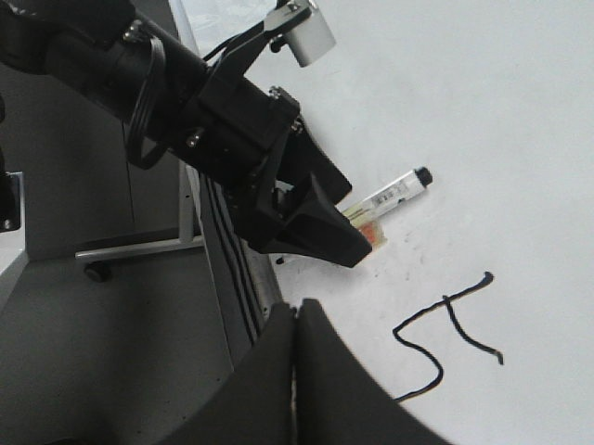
1. The spot at pixel (x=206, y=357) — depth?
116.2 cm
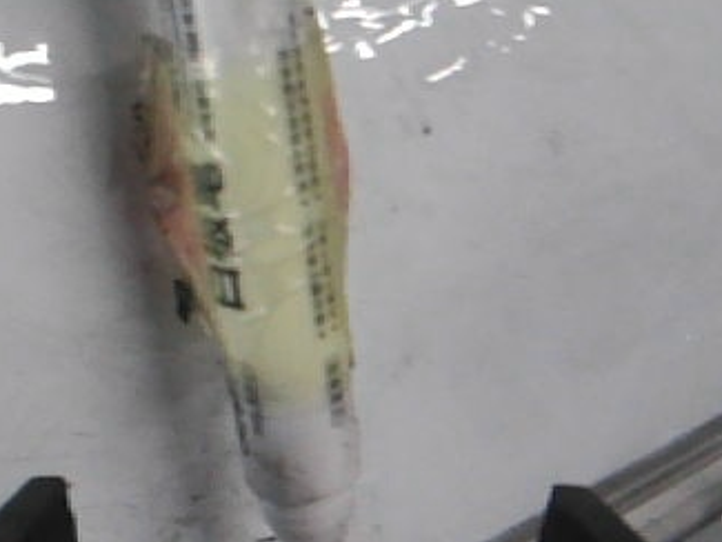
2. The spot at pixel (x=352, y=36) — depth?
16.0 cm
